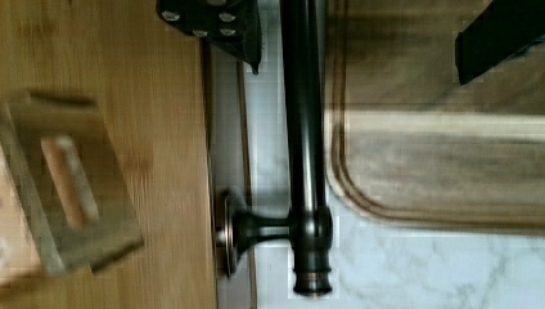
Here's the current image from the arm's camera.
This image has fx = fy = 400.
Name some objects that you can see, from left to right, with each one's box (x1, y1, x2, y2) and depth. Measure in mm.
1. small wooden box: [0, 94, 143, 285], 153 mm
2. wooden cutting board: [0, 0, 216, 309], 196 mm
3. dark bronze bar handle: [157, 0, 333, 296], 233 mm
4. wooden cutting board: [325, 0, 545, 233], 295 mm

